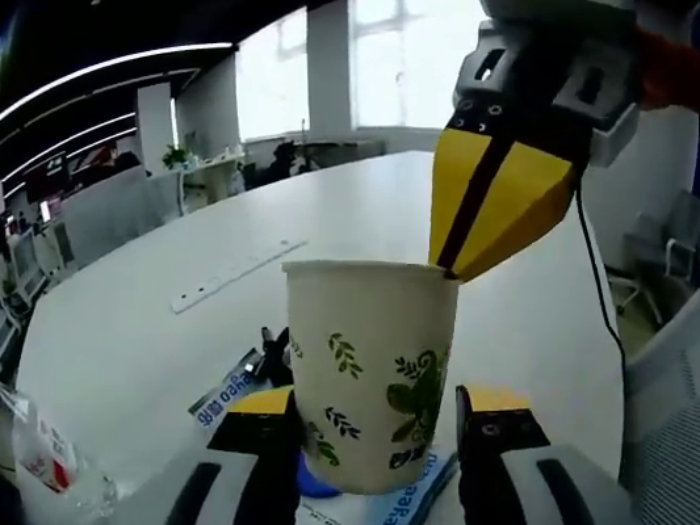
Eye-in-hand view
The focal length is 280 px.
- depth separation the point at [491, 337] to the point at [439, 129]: 1.88 m
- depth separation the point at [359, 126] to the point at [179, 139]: 2.26 m
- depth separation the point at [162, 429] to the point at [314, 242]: 0.35 m
